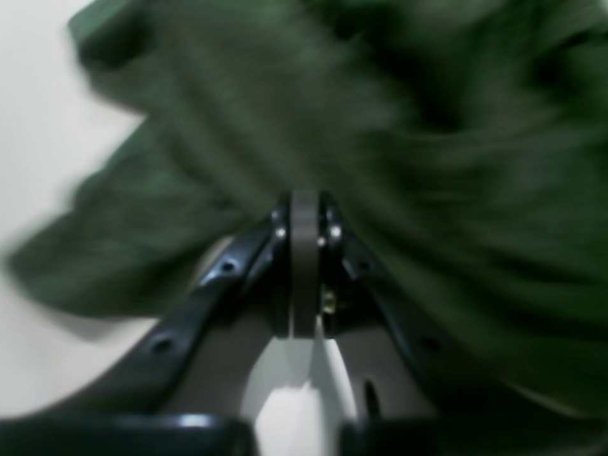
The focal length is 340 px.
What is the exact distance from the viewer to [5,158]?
0.520 ft

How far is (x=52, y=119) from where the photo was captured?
0.170 meters

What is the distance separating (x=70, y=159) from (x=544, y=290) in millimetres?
222

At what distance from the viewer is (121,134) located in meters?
0.171

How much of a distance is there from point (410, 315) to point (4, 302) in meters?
0.159

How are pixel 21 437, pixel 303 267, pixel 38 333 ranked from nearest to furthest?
pixel 21 437 < pixel 303 267 < pixel 38 333

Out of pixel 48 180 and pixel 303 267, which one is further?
pixel 48 180

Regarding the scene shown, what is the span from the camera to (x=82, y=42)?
0.176 meters

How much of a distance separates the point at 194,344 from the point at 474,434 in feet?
0.149

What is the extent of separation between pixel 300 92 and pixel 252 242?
10.1 centimetres

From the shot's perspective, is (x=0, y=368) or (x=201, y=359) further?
(x=0, y=368)

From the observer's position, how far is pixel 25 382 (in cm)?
12.5

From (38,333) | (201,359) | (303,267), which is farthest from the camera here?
(38,333)

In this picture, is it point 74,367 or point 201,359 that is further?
point 74,367

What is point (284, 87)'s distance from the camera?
16.6 cm

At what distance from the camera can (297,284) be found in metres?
0.096

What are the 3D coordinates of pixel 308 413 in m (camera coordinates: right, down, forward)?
(0.002, 0.071, 0.131)

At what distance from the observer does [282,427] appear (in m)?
0.129

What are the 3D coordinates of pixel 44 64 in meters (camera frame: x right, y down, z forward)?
(-0.138, -0.087, 0.181)

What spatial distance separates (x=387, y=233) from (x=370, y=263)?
7.3cm

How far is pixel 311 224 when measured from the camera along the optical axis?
3.89 inches

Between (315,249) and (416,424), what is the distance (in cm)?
6.0

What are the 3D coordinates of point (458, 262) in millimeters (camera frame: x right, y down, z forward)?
(67, 15, 149)
